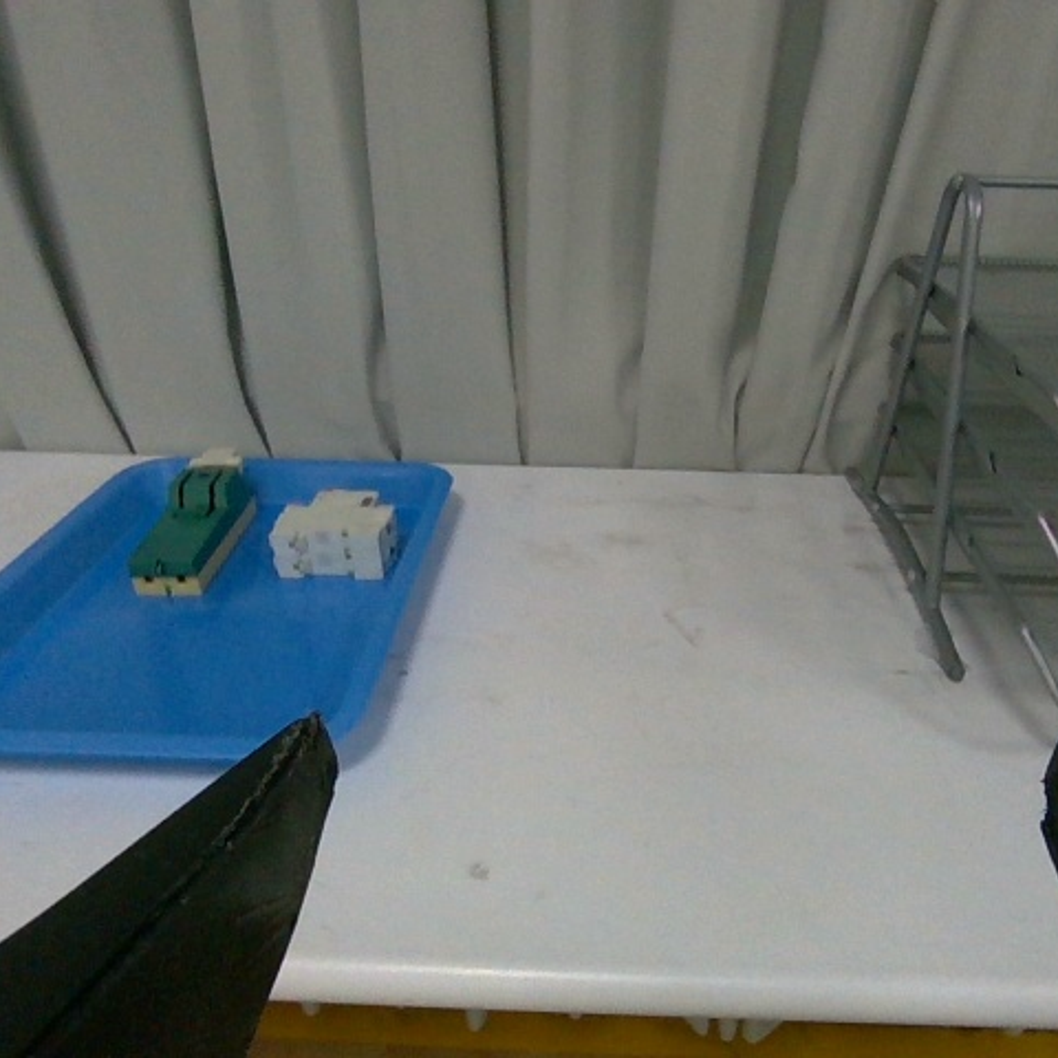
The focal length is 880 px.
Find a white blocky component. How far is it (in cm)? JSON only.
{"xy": [336, 538], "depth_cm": 60.0}
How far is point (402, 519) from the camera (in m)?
0.672
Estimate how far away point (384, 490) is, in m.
0.707
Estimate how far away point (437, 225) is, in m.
0.650
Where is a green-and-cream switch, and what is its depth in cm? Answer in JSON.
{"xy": [192, 530], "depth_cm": 60.8}
